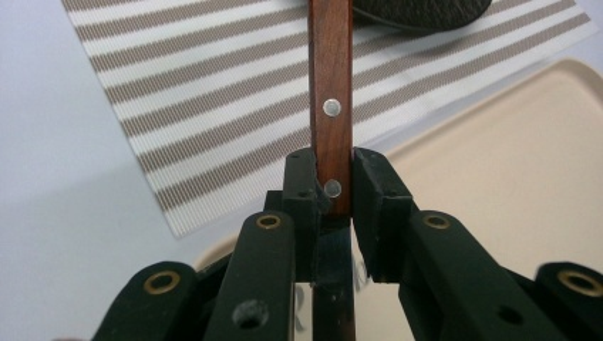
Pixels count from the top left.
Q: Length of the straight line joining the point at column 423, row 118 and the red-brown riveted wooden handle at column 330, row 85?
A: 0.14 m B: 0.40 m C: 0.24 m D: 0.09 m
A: A
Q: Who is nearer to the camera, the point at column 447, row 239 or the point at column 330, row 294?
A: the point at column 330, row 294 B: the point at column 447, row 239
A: B
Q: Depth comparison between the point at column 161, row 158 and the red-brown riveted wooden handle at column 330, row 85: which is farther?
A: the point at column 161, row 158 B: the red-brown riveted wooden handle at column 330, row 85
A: A
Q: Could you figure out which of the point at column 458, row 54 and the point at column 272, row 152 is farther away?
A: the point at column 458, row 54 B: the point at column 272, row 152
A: A
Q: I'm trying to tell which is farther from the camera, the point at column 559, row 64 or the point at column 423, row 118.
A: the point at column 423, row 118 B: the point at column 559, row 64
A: B
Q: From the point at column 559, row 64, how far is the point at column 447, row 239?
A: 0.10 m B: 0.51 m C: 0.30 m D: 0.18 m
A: C
